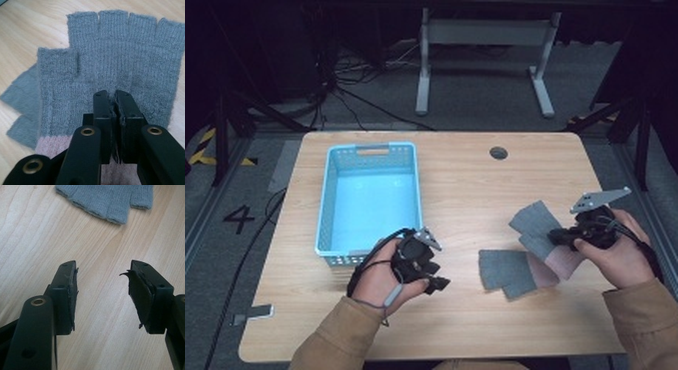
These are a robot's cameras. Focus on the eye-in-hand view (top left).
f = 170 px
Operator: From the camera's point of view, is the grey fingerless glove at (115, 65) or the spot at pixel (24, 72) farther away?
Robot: The spot at pixel (24, 72)
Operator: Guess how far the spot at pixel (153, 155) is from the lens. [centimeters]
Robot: About 5.7 centimeters
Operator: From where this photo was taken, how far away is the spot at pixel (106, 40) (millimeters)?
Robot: About 133 millimeters
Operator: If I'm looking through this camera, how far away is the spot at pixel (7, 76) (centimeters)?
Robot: About 23.2 centimeters
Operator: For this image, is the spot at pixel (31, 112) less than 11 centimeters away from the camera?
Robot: No
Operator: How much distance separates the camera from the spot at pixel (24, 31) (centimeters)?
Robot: About 25.7 centimeters
